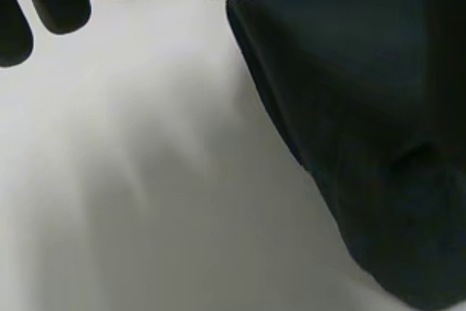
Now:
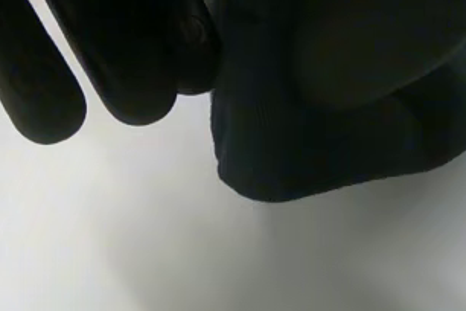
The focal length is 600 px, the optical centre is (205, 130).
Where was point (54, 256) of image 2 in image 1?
[139, 136]
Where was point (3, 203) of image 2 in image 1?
[81, 71]
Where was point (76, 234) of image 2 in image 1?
[175, 116]
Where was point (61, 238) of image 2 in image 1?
[153, 118]
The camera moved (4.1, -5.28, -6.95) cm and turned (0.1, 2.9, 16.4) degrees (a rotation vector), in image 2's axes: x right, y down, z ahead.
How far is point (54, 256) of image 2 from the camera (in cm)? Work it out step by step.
Same point in image 1: (139, 136)
Lens distortion: small
Corrected for the turn = (139, 136) rotated by (-0.1, -2.9, -16.4) degrees = (113, 160)
Parallax in y = 160 - 256 = -96 px
Pixels from centre = 160 - 130 = 30 px
Depth = (focal length * move down - pixels from centre * move ahead) / parallax = (600 * (-5.28) - 30 * (-6.95)) / (-96) = (-3168 - (-208.5)) / (-96) = -2959.5 / (-96) = 30.8 cm
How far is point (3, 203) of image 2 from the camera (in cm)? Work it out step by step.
Same point in image 1: (81, 71)
Lens distortion: small
Corrected for the turn = (81, 71) rotated by (-0.1, -2.9, -16.4) degrees = (38, 114)
Parallax in y = 114 - 203 = -89 px
Pixels from centre = 114 - 130 = -16 px
Depth = (focal length * move down - pixels from centre * move ahead) / parallax = (600 * (-5.28) - (-16) * (-6.95)) / (-89) = (-3168 - 111.2) / (-89) = -3279.2 / (-89) = 36.8 cm
